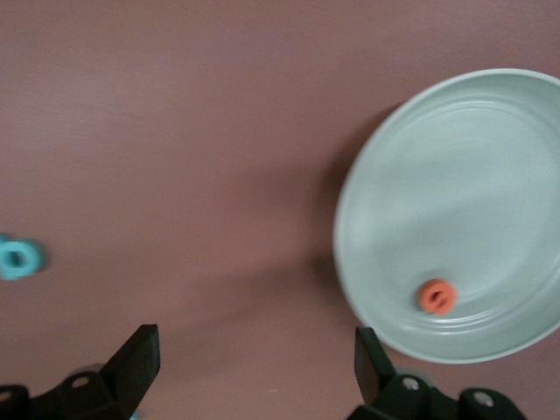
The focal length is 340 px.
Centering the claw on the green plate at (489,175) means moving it 6.2 inches right and 3.0 inches up.
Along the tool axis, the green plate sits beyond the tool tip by 3.2 inches.
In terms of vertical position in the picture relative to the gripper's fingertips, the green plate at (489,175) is further up.
